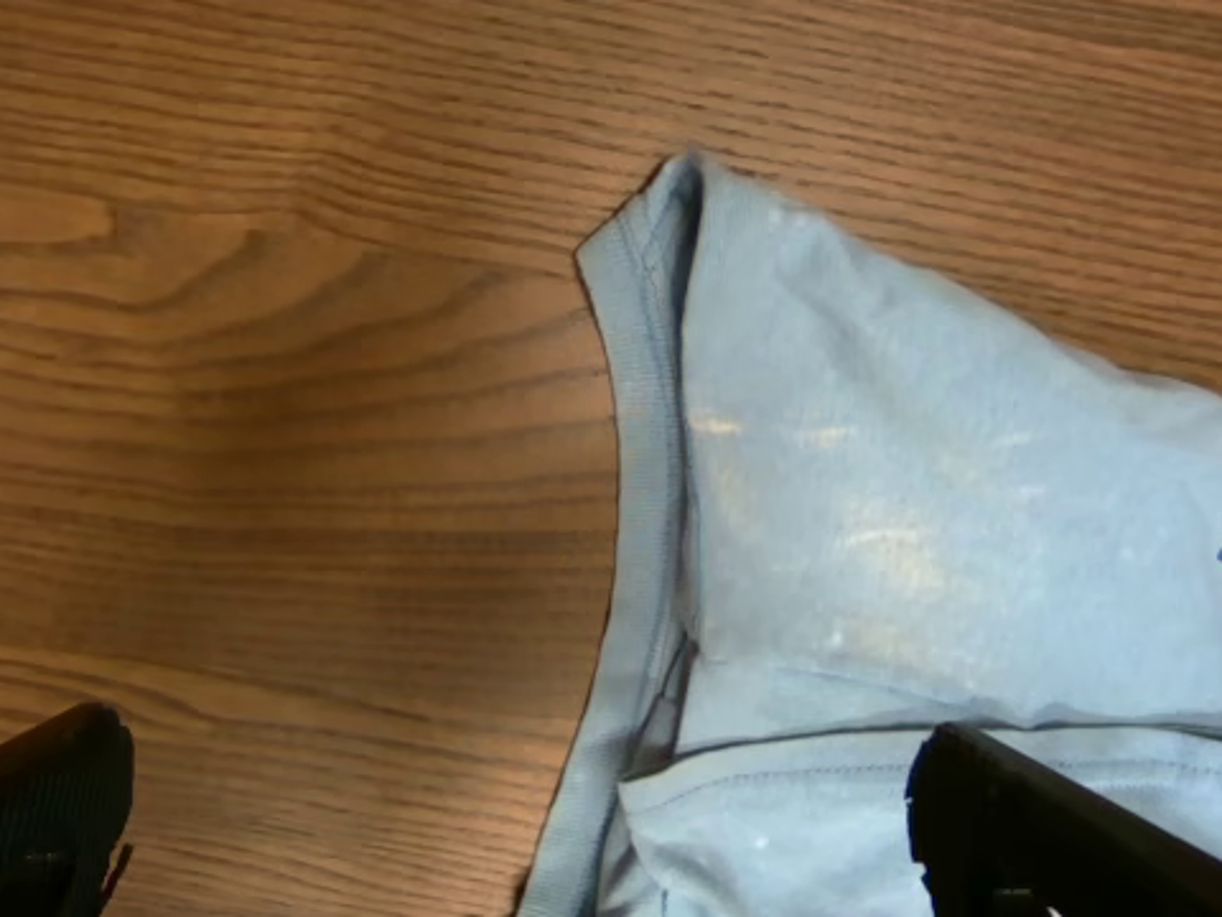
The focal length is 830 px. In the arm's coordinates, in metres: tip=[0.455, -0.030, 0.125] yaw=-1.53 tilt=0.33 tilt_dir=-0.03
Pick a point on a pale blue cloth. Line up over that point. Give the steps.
Pale blue cloth: at (963, 526)
Going straight down, the gripper lands at: (514, 523)
Error right in the image ≈ 0.117 m
Error up in the image ≈ 0.002 m
Image right, in the arm's axes = (cos(yaw), sin(yaw)) = (cos(-1.53), sin(-1.53)) = (0.041, -0.999)
Image up, in the arm's axes = (-sin(yaw), cos(yaw)) = (0.999, 0.041)
Move = error right × image right + error up × image up = 0.117 × (0.041, -0.999) + 0.002 × (0.999, 0.041) = (0.007, -0.117) m
Goal = tip + move = (0.455, -0.030) + (0.007, -0.117) = (0.462, -0.147) m
Length of the move = √(0.007² + (-0.117)²) = 0.117 m
Lined up to begin with (within 0.02 m)? 0.117 ≥ 0.02, so no
